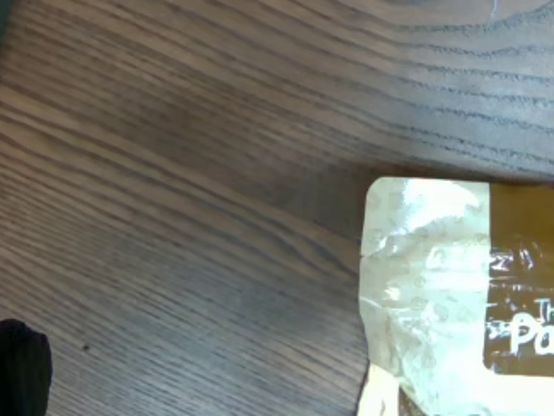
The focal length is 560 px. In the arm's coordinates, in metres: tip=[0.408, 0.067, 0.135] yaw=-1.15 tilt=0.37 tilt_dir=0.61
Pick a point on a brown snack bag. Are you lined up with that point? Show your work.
Brown snack bag: at (507, 266)
Where the gripper would land: (323, 206)
Offset right in the image ≈ 0.064 m
Offset up in the image ≈ -0.011 m
Image right, in the arm's axes = (cos(yaw), sin(yaw)) = (cos(-1.15), sin(-1.15)) = (0.408, -0.913)
Image up, in the arm's axes = (-sin(yaw), cos(yaw)) = (0.913, 0.408)
Move = offset right · image right + offset up · image up = 0.064 · (0.408, -0.913) + (-0.011) · (0.913, 0.408) = (0.016, -0.063) m
Target = tip + move = (0.408, 0.067) + (0.016, -0.063) = (0.424, 0.004) m
Length of the move = √(0.016² + (-0.063)²) = 0.065 m
Lined up (within 0.02 m)? 0.065 ≥ 0.02, so no
